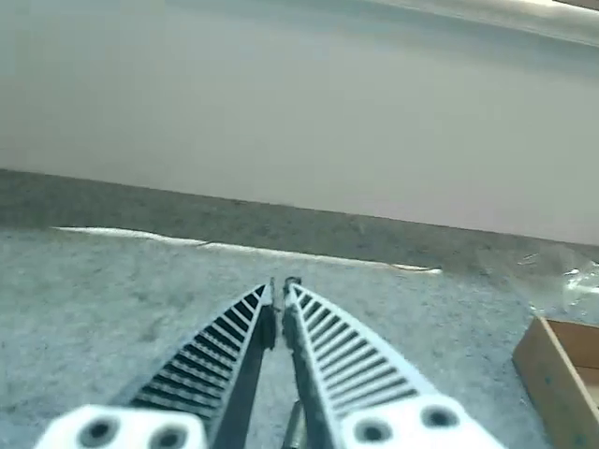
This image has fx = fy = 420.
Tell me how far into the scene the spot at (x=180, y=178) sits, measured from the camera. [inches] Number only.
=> 19.9
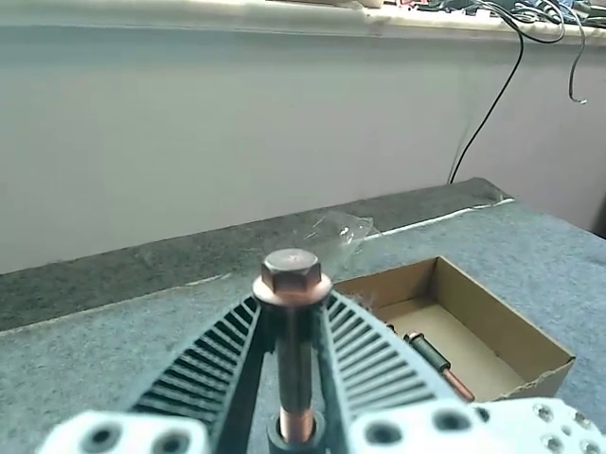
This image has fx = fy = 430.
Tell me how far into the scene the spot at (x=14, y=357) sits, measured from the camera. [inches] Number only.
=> 14.0
